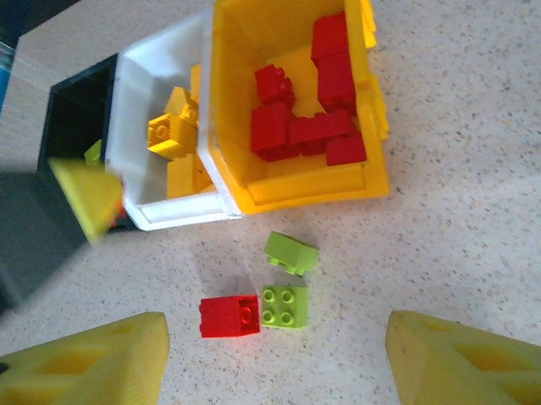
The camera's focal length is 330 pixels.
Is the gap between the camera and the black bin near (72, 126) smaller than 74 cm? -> Yes
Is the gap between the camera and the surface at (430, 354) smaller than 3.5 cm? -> No
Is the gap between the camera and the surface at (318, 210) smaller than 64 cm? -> Yes
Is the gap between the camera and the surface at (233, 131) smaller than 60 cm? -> Yes
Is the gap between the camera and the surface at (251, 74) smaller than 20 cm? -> No
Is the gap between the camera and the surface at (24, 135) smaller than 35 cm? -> No
